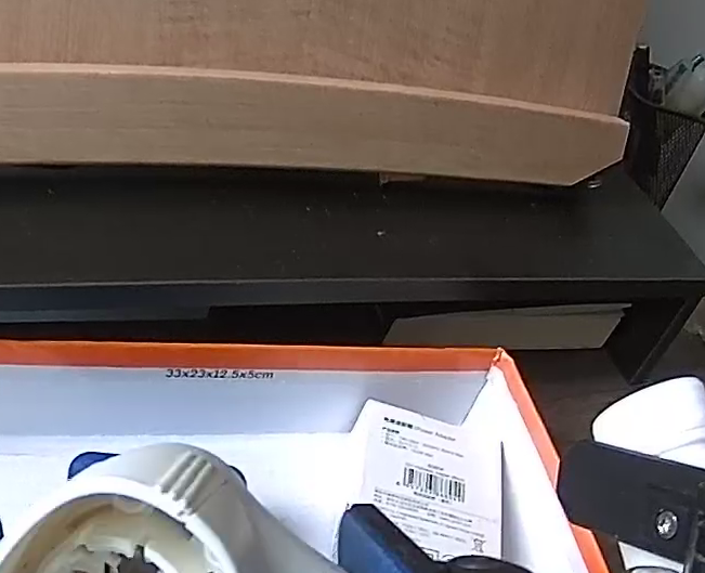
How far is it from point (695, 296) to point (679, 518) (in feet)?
0.914

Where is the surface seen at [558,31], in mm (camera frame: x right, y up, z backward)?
(97, 114, -348)

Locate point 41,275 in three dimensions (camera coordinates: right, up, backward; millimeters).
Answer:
(-98, 4, -243)

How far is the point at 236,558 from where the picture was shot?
0.333 feet

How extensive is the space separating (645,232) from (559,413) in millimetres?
99

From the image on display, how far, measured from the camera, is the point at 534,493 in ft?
0.959

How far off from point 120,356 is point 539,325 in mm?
212

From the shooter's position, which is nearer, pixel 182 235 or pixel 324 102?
pixel 182 235

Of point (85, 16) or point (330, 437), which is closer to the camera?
point (85, 16)

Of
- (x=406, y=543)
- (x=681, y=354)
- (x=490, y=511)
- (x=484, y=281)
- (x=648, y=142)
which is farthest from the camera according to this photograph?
(x=648, y=142)

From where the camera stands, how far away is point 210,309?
29.7 cm

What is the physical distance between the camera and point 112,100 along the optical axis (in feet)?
0.882

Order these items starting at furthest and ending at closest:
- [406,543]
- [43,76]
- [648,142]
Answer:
[648,142] > [43,76] > [406,543]

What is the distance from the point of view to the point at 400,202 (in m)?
0.331

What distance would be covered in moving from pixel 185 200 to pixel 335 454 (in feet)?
0.373

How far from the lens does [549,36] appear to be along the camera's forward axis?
0.347m

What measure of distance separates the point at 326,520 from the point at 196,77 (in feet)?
0.550

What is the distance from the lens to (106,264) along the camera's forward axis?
25.5 centimetres

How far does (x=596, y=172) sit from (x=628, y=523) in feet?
0.858

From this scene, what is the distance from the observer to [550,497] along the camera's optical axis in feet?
0.929

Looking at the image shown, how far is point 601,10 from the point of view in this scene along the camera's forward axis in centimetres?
35.2

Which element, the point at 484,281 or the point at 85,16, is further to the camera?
the point at 484,281

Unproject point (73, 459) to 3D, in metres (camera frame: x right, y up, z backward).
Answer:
(-0.100, -0.063, -0.274)
